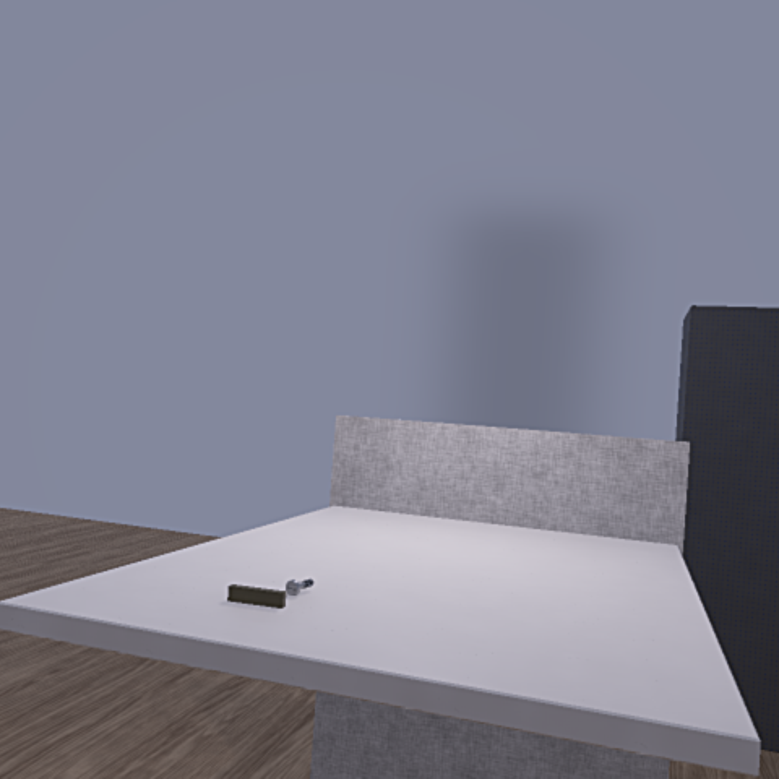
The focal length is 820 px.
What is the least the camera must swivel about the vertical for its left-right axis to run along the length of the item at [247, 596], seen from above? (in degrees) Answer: 11°.
